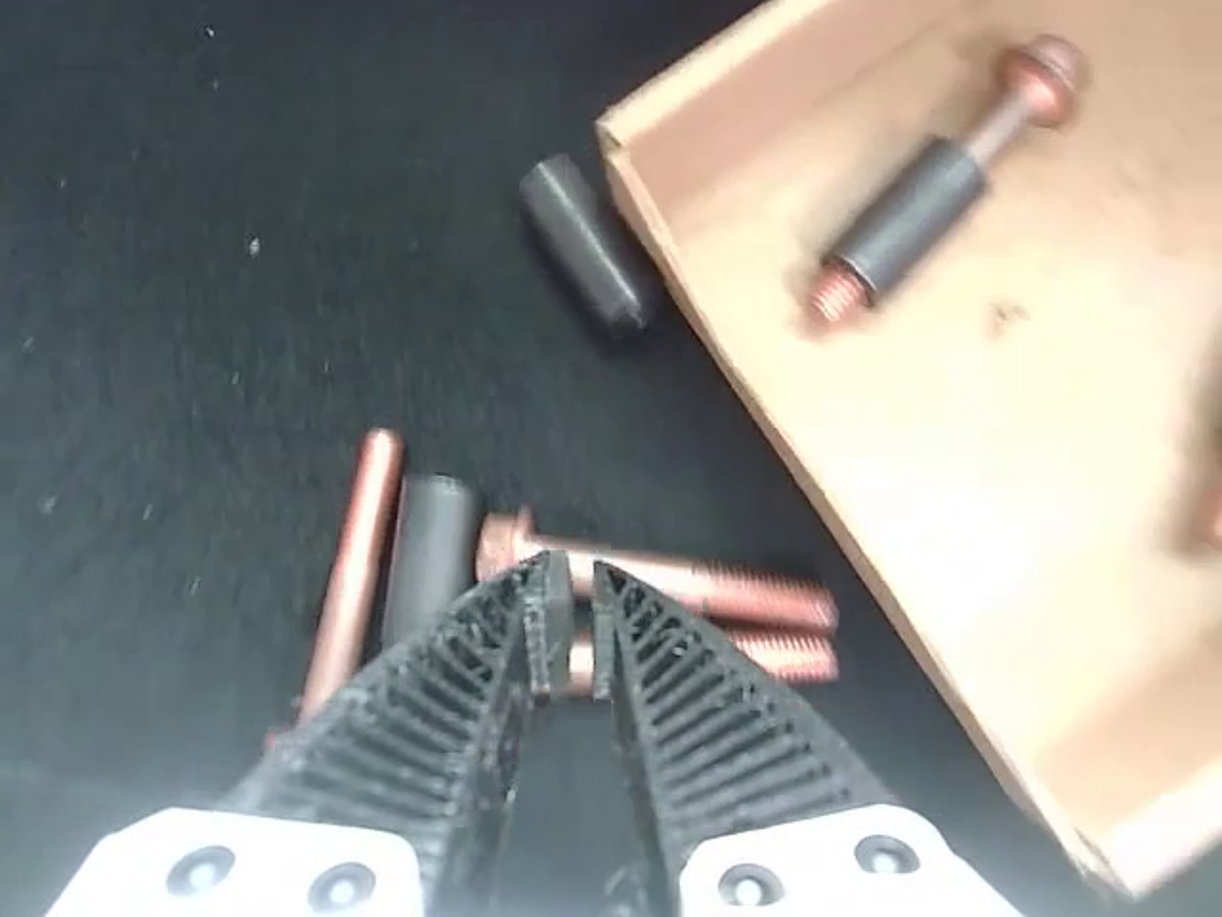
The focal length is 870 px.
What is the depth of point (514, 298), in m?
0.208
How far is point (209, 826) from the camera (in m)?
0.075
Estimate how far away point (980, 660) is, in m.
0.182
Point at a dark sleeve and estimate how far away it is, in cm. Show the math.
Location: (430, 551)
Edges: (392, 558), (471, 570)
Size in the image = √((471 - 392)² + (570 - 558)²) = 80 px
Actual size ≈ 1.7 cm
Distance = focal length × actual size / size in the image = 870 × 1.7 / 80 = 18.5 cm
